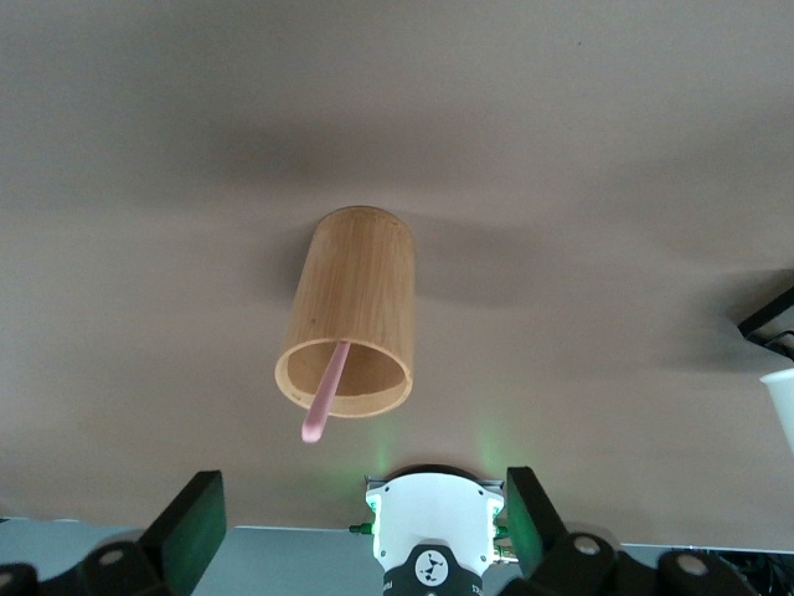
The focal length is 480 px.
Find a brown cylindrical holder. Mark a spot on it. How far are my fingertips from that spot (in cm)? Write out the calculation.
Where the fingertips would meet: at (368, 474), depth ≈ 16.4 cm
Brown cylindrical holder: at (354, 297), depth ≈ 28.9 cm
Forward = object depth − fingertip depth = 28.9 − 16.4 = 12.5 cm
Right of the fingertips ≈ -1.7 cm
Down from the fingertips ≈ -6.1 cm
Distance = √(forward² + right² + down²) = √(12.5² + (-1.7)² + (-6.1)²) = 14.0 cm
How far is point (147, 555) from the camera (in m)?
0.107
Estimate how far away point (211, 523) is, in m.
0.139
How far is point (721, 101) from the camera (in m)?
0.279
